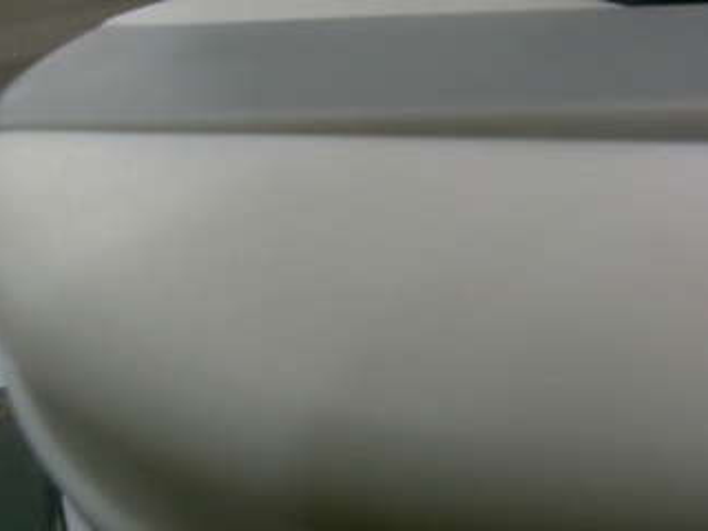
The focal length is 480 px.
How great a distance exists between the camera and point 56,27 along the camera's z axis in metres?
1.151

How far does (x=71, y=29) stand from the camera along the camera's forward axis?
117.9 cm

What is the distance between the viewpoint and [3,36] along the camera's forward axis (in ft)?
3.519

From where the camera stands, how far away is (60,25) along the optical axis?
1.156 metres

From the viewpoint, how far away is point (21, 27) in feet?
3.583
